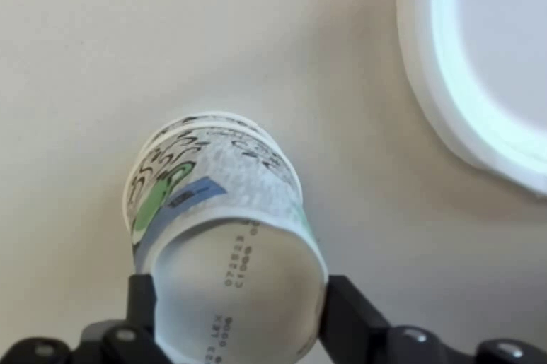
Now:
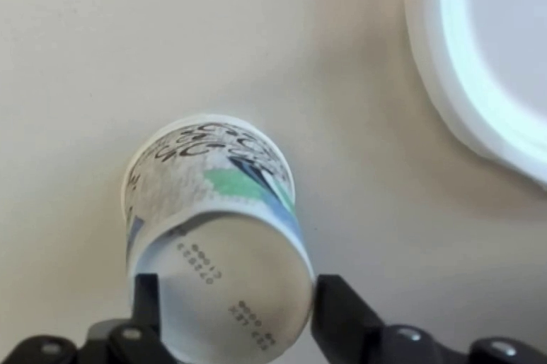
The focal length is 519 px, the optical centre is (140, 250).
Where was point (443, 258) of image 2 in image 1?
[440, 262]
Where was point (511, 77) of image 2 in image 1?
[500, 88]
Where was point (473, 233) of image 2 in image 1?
[468, 237]
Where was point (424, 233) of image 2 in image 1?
[420, 239]
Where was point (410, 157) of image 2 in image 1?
[404, 167]
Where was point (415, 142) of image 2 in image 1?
[408, 153]
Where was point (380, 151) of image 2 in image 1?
[375, 163]
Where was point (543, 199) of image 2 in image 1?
[535, 203]
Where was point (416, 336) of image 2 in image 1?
on the gripper
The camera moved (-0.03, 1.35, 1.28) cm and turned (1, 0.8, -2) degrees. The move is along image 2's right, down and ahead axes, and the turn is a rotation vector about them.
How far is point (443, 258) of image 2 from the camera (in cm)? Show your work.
Same point in image 1: (440, 262)
Lens distortion: small
Corrected for the turn = (440, 262) rotated by (-1, -0.8, 2) degrees = (430, 281)
Disparity in y = 281 − 258 = 23 px
Pixels from centre = 281 − 250 = 31 px
Depth = (focal length × move down − pixels from centre × move ahead) ÷ disparity = (519 × 1.35 − 31 × 1.28) ÷ 23 = (700.65 − 39.68) ÷ 23 = 660.97 ÷ 23 = 28.7 cm
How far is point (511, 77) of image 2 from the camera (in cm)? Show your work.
Same point in image 1: (500, 88)
Lens distortion: small
Corrected for the turn = (500, 88) rotated by (-1, -0.8, 2) degrees = (493, 112)
Disparity in y = 112 − 77 = 35 px
Pixels from centre = 112 − 250 = -138 px
Depth = (focal length × move down − pixels from centre × move ahead) ÷ disparity = (519 × 1.35 − (-138) × 1.28) ÷ 35 = (700.65 − (-176.64)) ÷ 35 = 877.29 ÷ 35 = 25.1 cm
